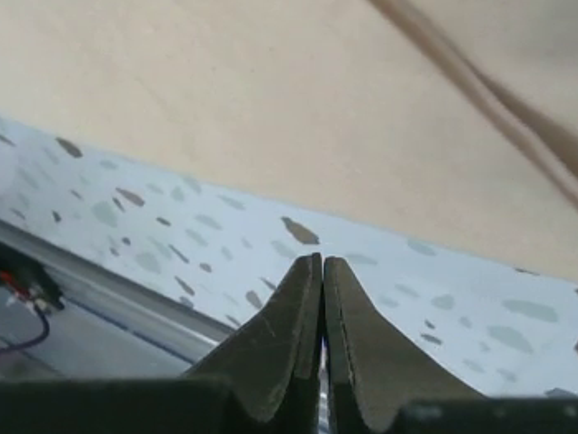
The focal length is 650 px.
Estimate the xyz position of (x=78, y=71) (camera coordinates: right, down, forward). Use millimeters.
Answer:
(-79, -55, 245)

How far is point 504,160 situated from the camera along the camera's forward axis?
18.6 cm

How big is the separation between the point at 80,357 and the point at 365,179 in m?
0.654

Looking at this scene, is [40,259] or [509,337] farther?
[40,259]

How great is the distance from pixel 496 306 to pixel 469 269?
2.2 cm

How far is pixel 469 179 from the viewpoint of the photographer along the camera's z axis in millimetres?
203

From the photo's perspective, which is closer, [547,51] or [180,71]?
[547,51]

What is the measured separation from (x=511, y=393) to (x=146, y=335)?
0.559 meters

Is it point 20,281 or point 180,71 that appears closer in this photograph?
point 180,71

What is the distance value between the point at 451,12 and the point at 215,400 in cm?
14.8

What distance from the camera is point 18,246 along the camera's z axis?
1.873 ft

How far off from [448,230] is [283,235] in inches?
4.08

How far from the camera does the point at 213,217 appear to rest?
33.0cm

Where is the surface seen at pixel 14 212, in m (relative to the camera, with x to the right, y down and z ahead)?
(-0.216, -0.004, 0.523)

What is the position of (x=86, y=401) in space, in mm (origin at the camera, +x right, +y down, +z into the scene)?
(-10, 9, 34)

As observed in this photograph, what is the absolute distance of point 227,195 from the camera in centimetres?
30.5

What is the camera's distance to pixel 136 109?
0.804 ft

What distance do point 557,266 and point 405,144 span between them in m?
0.060

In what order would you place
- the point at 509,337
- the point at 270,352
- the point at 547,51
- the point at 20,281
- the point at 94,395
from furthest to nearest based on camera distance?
1. the point at 20,281
2. the point at 509,337
3. the point at 547,51
4. the point at 270,352
5. the point at 94,395

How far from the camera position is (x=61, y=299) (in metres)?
0.628

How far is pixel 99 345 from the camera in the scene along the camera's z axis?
2.252 ft

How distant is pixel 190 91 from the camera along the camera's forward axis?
0.228 meters

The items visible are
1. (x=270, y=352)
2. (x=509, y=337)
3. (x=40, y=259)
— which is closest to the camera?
(x=270, y=352)
